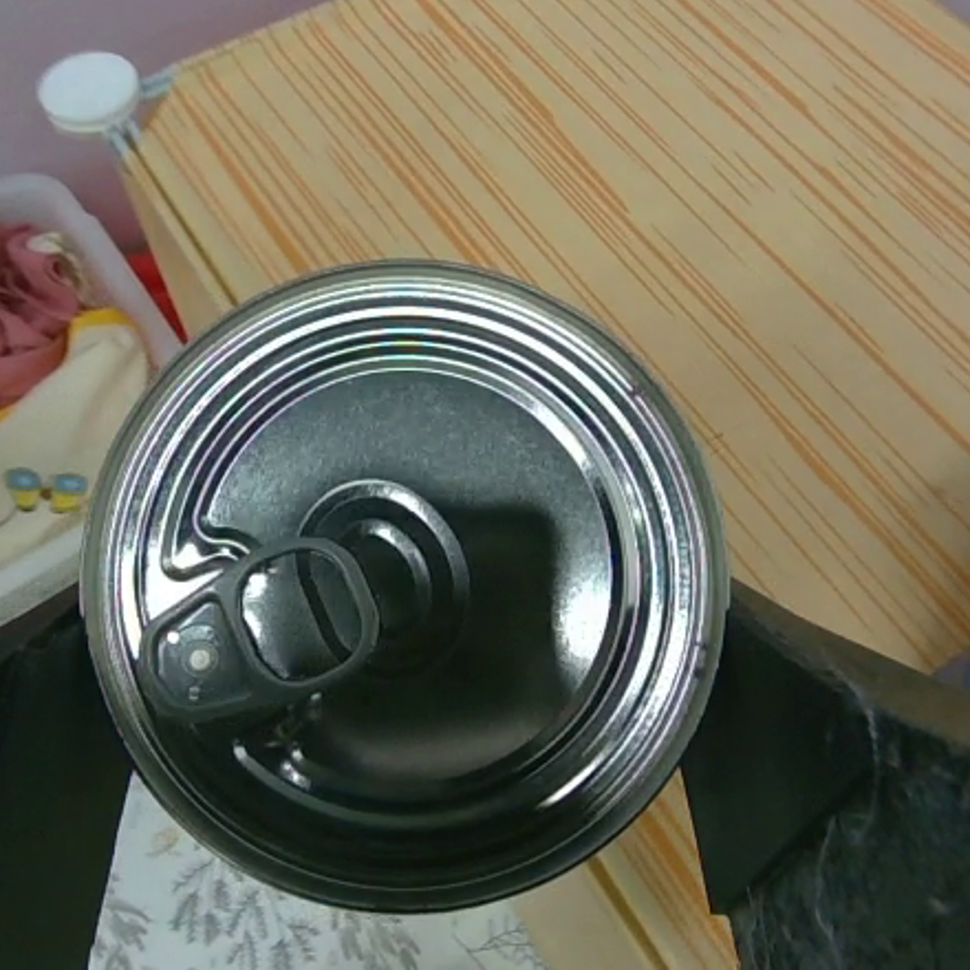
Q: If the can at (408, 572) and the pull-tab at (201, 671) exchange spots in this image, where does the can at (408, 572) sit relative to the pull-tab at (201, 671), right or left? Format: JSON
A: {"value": "left"}
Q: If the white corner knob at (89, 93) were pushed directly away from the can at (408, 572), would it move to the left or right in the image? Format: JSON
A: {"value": "left"}
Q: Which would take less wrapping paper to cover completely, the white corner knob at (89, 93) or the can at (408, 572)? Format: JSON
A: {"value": "the white corner knob"}
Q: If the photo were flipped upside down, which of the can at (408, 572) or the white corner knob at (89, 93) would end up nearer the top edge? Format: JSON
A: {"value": "the can"}
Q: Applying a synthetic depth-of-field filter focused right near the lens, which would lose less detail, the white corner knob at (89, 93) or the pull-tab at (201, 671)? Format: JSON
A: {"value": "the pull-tab"}
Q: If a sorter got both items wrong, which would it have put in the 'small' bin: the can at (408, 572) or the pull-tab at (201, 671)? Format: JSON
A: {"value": "the can"}
